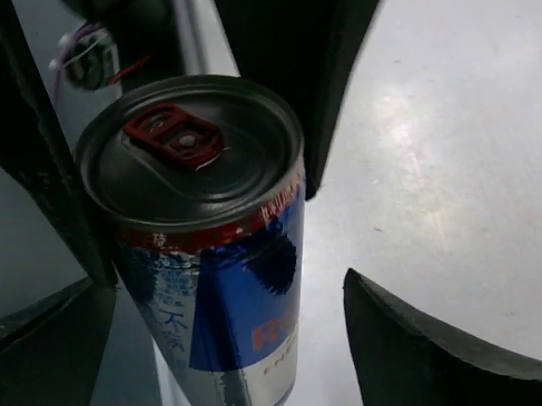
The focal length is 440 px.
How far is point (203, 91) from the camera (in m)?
0.108
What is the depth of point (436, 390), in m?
0.073
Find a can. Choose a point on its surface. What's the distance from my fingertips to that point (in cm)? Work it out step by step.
Where the fingertips would meet: at (227, 280), depth ≈ 14.9 cm
Can: at (190, 164), depth ≈ 9.2 cm
Ahead = object depth - fingertip depth = 9.2 - 14.9 = -5.7 cm
Right of the fingertips ≈ -0.6 cm
Down from the fingertips ≈ -3.2 cm
Straight-line distance = √(ahead² + right² + down²) = √((-5.7)² + (-0.6)² + (-3.2)²) = 6.6 cm
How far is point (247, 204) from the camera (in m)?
0.086
